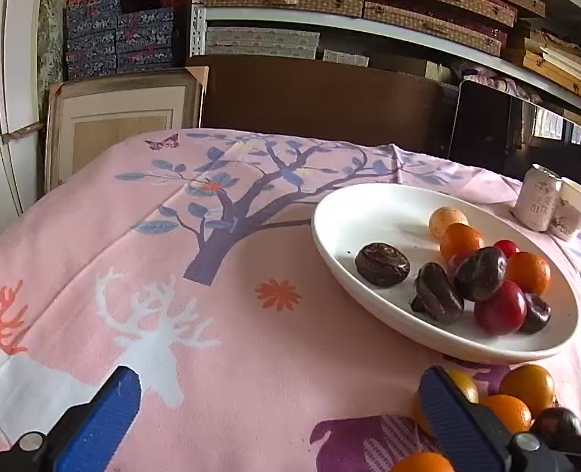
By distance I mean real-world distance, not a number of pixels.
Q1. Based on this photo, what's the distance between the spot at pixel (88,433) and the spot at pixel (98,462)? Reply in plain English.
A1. Straight line: 0.4 in.

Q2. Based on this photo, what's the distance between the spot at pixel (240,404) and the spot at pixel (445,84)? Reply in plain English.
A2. Straight line: 49.1 in.

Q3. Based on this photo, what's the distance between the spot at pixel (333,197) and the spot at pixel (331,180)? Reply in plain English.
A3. Straight line: 5.6 in.

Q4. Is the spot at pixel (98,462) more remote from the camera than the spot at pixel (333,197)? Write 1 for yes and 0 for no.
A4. 0

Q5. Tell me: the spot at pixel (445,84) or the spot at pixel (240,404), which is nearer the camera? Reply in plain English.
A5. The spot at pixel (240,404) sits closer.

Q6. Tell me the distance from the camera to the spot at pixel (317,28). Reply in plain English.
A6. The depth is 43.4 in.

